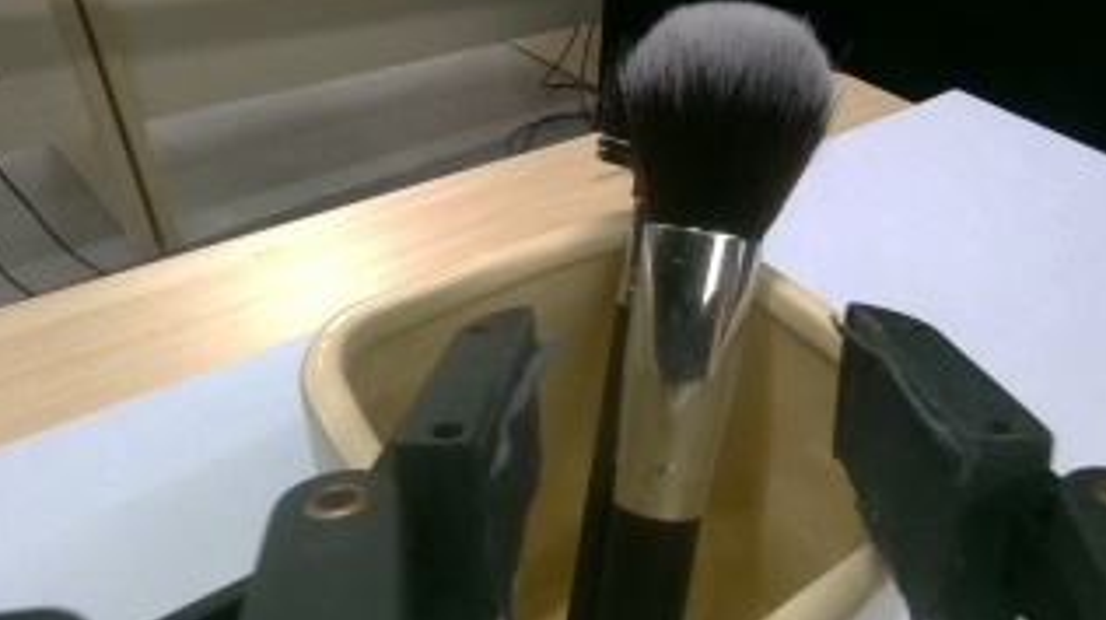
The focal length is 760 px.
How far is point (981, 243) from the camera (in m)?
0.37
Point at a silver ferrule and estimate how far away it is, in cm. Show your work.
Location: (694, 264)
Endpoints: (660, 515), (703, 231)
Size in pixels = sqrt((703 - 660)^2 + (515 - 231)^2) = 287 px
True size ≈ 4.6 cm
Depth = focal length * true size / size in pixels = 760 * 4.6 / 287 = 12.2 cm
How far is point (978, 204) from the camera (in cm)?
39.6
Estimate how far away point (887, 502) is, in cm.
8.3
